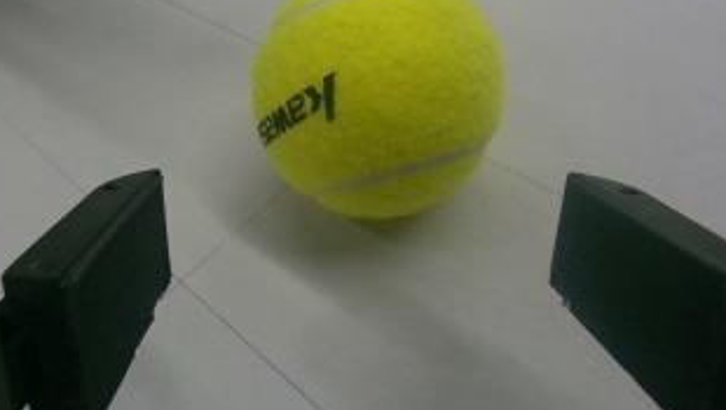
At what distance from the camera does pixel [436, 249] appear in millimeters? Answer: about 149 mm
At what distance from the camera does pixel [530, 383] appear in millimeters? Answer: about 127 mm
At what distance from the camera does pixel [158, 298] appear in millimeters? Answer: about 91 mm
